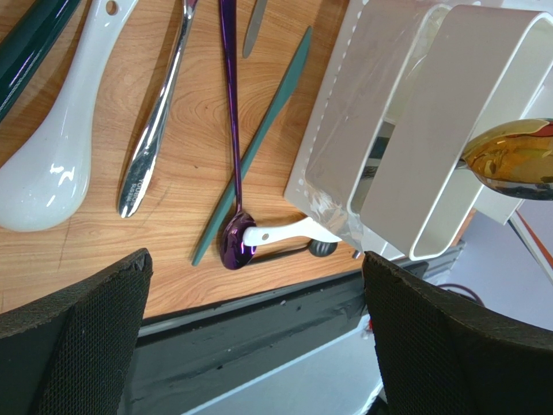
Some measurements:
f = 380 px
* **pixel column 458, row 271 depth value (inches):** 35
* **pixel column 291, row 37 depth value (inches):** 10
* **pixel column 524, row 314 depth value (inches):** 31
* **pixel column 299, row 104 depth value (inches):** 11
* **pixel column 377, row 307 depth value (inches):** 5
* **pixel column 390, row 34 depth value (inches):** 8
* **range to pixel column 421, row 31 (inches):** 8
